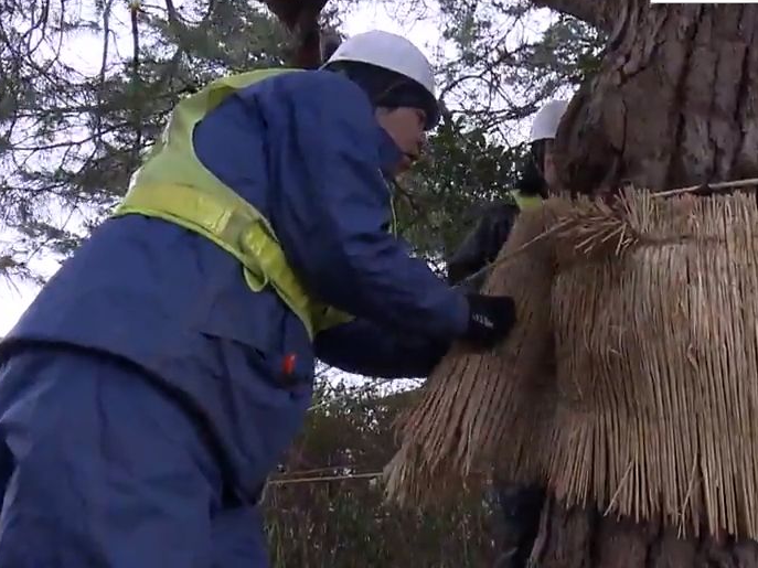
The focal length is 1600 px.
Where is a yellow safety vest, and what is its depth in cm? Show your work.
Position in the image: (220, 204)
Endpoints: (166, 127), (312, 335)
Span in the image = sqrt((312 - 166)^2 + (335 - 127)^2) = 254 px
Physical span: about 54.5 cm
Depth = focal length * physical span / span in the image = 1600 * 54.5 / 254 = 343.3 cm
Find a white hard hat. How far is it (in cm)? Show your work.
Position in the image: (388, 56)
Endpoints: (344, 41), (434, 72)
Span in the image = sqrt((434 - 344)^2 + (72 - 41)^2) = 95 px
Physical span: about 22.4 cm
Depth = focal length * physical span / span in the image = 1600 * 22.4 / 95 = 377.3 cm
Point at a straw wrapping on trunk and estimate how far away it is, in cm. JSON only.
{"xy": [690, 364], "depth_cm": 331.0}
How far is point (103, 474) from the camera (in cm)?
315.3
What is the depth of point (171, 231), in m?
3.367
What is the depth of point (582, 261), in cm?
355.9
